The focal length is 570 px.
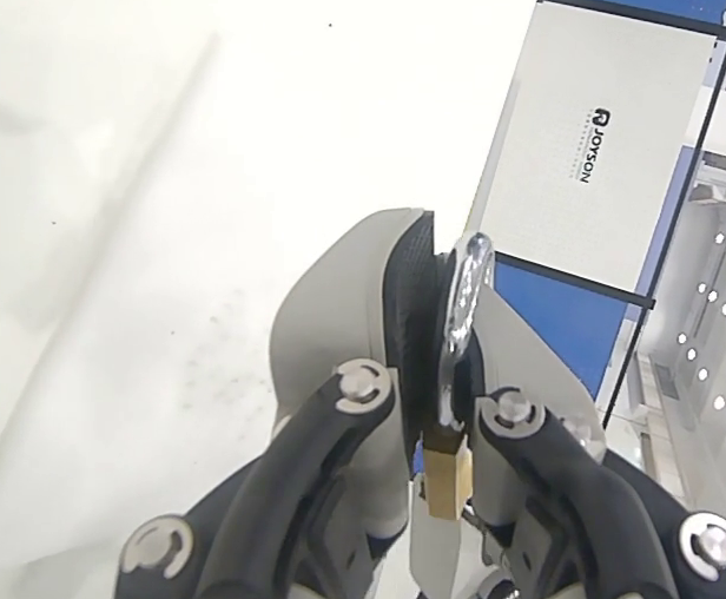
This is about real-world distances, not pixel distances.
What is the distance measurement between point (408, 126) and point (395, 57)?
0.065 m

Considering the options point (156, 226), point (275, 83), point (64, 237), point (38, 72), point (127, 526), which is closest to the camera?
point (38, 72)

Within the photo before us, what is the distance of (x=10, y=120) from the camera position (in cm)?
15.8

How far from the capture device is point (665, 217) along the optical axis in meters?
2.870

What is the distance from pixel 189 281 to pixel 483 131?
43.0 centimetres

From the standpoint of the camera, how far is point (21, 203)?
0.560ft

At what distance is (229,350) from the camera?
29.4 centimetres

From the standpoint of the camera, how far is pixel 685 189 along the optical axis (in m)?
2.644

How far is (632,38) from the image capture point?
2597 mm

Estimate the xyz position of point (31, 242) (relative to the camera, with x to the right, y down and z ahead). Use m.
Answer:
(-0.097, -0.017, 0.179)

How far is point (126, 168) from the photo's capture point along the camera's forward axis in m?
0.198

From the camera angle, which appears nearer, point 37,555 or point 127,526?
point 37,555

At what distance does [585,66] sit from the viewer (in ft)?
8.931

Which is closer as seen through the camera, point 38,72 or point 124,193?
point 38,72

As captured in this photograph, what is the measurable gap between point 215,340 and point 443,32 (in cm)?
27.0

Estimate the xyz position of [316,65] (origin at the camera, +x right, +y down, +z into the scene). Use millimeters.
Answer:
(-23, -113, 272)

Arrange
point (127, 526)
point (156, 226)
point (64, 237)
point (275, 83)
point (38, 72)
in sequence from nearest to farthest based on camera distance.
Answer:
point (38, 72) → point (64, 237) → point (156, 226) → point (275, 83) → point (127, 526)

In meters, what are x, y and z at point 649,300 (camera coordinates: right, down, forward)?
(1.504, 0.008, 2.788)

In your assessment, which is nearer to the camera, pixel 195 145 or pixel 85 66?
pixel 85 66

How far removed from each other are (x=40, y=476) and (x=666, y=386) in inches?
302.98

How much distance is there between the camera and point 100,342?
216 mm

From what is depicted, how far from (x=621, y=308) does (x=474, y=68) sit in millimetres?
2715
